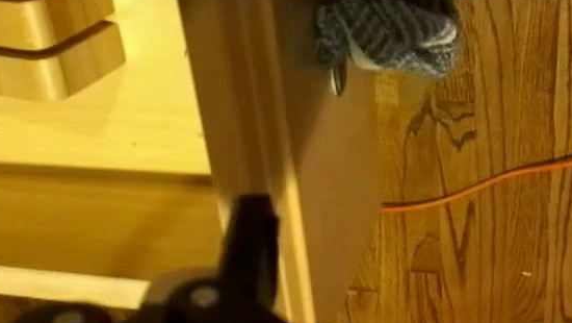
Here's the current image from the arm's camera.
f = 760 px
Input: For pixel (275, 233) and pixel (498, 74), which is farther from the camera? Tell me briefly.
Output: The farther one is pixel (498, 74).
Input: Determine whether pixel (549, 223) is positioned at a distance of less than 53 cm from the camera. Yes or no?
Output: no
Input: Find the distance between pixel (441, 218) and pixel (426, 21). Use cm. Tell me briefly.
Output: Straight line: 109.9 cm.
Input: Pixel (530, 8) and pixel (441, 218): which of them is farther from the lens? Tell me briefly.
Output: Pixel (441, 218) is the more distant one.
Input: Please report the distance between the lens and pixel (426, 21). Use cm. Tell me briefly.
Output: About 23.8 cm from the camera.
